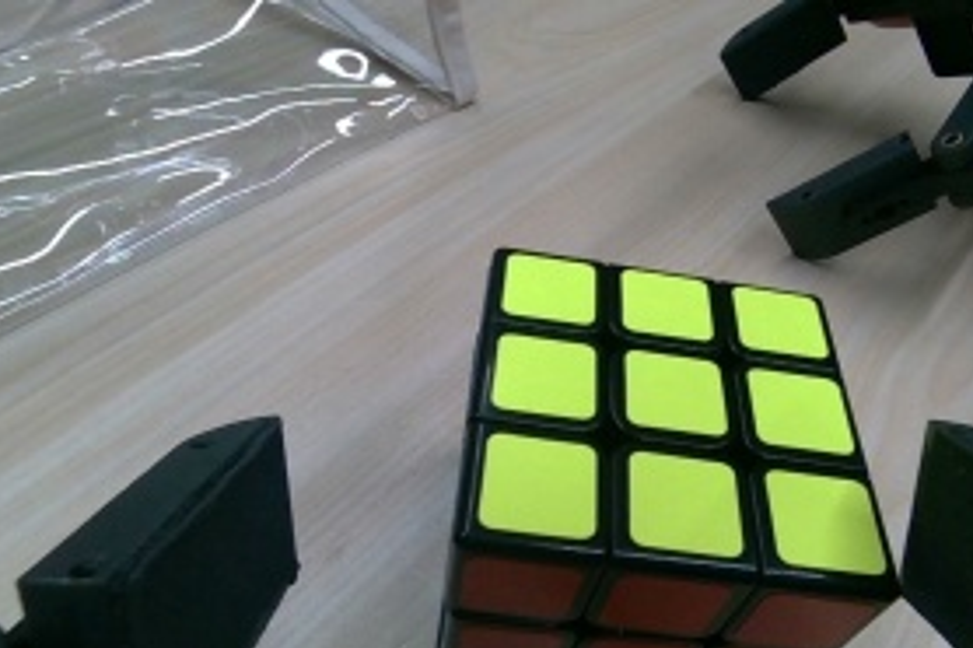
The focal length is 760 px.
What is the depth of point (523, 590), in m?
0.087
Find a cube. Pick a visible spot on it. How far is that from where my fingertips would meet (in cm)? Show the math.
Where the fingertips would meet: at (596, 471), depth ≈ 11.4 cm
Cube: at (656, 502), depth ≈ 8.7 cm
Ahead = object depth − fingertip depth = 8.7 − 11.4 = -2.7 cm
Right of the fingertips ≈ 0.5 cm
Down from the fingertips ≈ 0.2 cm
Straight-line distance = √(ahead² + right² + down²) = √((-2.7)² + 0.5² + 0.2²) = 2.8 cm
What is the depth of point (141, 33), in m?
0.257
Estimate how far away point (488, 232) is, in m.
0.218
